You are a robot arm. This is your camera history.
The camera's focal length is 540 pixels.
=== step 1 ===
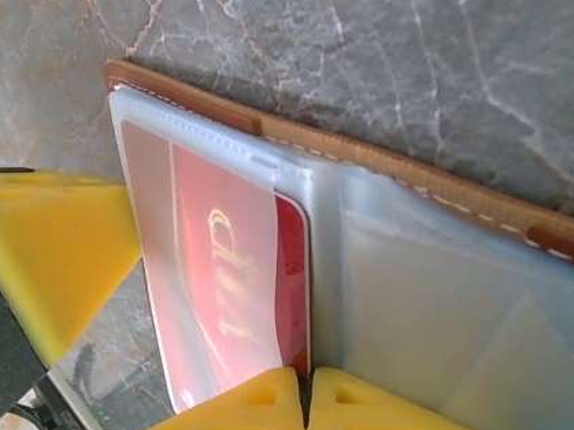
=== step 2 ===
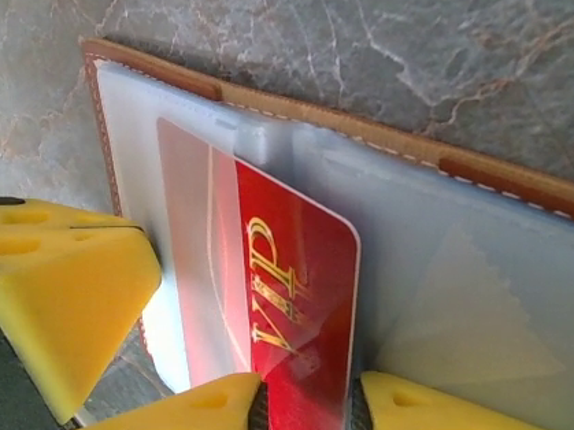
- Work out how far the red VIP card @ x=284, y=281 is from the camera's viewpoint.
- The camera is 93 millimetres from the red VIP card @ x=284, y=281.
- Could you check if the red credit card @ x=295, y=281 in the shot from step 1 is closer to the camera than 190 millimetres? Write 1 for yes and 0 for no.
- 1
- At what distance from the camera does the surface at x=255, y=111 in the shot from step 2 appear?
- The depth is 92 millimetres.
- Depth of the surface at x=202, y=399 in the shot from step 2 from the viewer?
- It's about 80 millimetres away.
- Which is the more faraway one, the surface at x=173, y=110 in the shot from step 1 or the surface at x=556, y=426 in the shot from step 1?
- The surface at x=173, y=110 in the shot from step 1 is further.
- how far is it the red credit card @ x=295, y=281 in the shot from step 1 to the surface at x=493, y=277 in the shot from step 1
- 34 millimetres
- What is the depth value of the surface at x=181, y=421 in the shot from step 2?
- Around 74 millimetres.
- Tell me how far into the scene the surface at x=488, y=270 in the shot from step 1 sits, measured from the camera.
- Looks like 62 millimetres.
